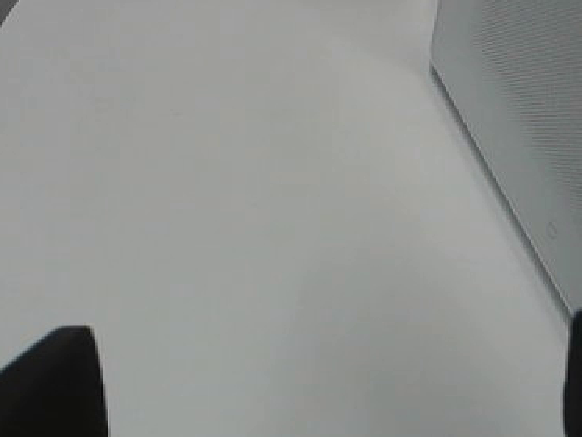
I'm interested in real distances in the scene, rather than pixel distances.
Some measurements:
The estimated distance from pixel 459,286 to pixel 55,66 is 32 cm.
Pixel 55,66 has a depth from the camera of 54 cm.
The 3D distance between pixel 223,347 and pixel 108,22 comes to 29 cm.
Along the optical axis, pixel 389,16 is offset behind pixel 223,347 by 17 cm.
